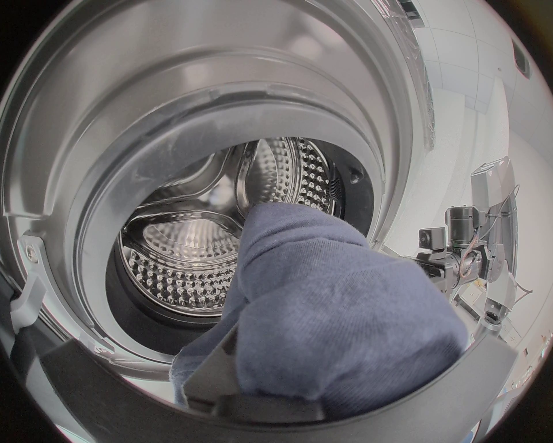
1. Out of the spot at [345, 93] and the spot at [172, 324], which is closer in?
the spot at [345, 93]
2. Depth estimate for the spot at [354, 102], please. A rough figure will do.
8 cm
3. Between the spot at [394, 106] and the spot at [354, 102], what's the distance? A rough figure will do.
7 cm
